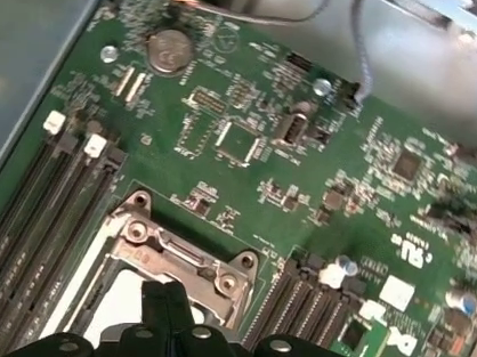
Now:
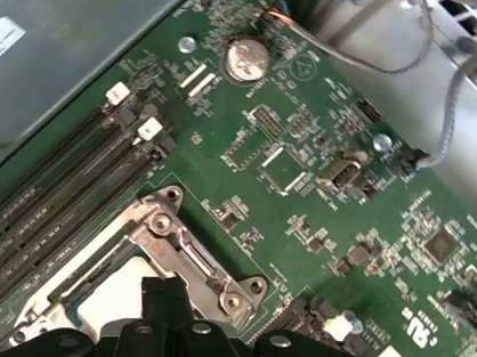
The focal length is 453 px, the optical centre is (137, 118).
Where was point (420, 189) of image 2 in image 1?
[371, 119]
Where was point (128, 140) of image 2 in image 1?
[81, 163]
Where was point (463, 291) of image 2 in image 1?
[441, 201]
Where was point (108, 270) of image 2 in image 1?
[102, 292]
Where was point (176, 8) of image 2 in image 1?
[88, 22]
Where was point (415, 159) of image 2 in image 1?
[353, 93]
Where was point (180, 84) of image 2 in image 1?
[115, 93]
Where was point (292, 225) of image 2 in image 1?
[263, 191]
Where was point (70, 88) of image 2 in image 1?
[9, 131]
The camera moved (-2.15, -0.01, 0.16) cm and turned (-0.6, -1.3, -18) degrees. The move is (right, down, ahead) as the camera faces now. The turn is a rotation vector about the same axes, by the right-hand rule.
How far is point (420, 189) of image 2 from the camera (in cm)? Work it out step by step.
In image 1: (371, 119)
Lens distortion: small
With the camera's turn undone = (371, 119) rotated by (0.6, 1.3, 18) degrees = (373, 189)
Shift in x = 373 − 420 = -47 px
Pixels from centre = 373 − 137 = 236 px
Depth = (focal length × move right − pixels from centre × move ahead) ÷ shift = (453 × (-2.15) − 236 × 0.16) ÷ (-47) = (-973.95 − 37.76) ÷ (-47) = -1011.71 ÷ (-47) = 21.5 cm
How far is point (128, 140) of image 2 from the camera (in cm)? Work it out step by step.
In image 1: (81, 163)
Lens distortion: small
With the camera's turn undone = (81, 163) rotated by (0.6, 1.3, 18) degrees = (81, 140)
Shift in x = 81 − 128 = -47 px
Pixels from centre = 81 − 137 = -56 px
Depth = (focal length × move right − pixels from centre × move ahead) ÷ shift = (453 × (-2.15) − (-56) × 0.16) ÷ (-47) = (-973.95 − (-8.96)) ÷ (-47) = -964.99 ÷ (-47) = 20.5 cm
